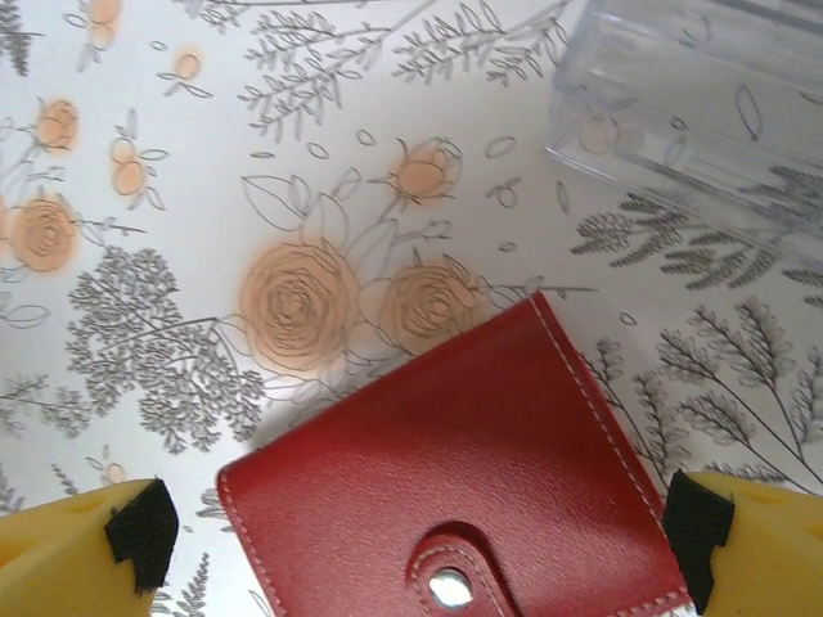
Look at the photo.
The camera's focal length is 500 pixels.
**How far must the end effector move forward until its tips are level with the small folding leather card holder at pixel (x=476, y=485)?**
2.2 cm

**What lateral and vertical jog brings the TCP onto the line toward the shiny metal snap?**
right 0.7 cm / down 3.9 cm

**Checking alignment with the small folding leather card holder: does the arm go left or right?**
right

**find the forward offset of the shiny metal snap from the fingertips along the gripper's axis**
1.0 cm

